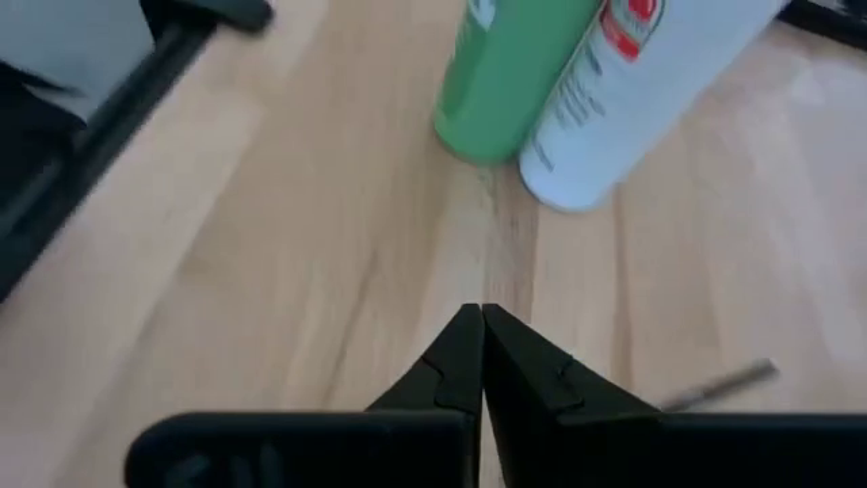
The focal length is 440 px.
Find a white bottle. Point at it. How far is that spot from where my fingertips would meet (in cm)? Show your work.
Where the fingertips would meet: at (477, 320), depth ≈ 10.9 cm
White bottle: at (660, 45), depth ≈ 14.1 cm
Ahead = object depth - fingertip depth = 14.1 - 10.9 = 3.2 cm
Right of the fingertips ≈ 6.3 cm
Down from the fingertips ≈ -8.4 cm
Total distance = √(ahead² + right² + down²) = √(3.2² + 6.3² + (-8.4)²) = 11.0 cm
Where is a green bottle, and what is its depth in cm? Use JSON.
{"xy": [519, 35], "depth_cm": 16.6}
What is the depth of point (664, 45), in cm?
14.0
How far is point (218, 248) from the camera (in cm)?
16.7
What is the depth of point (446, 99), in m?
0.208
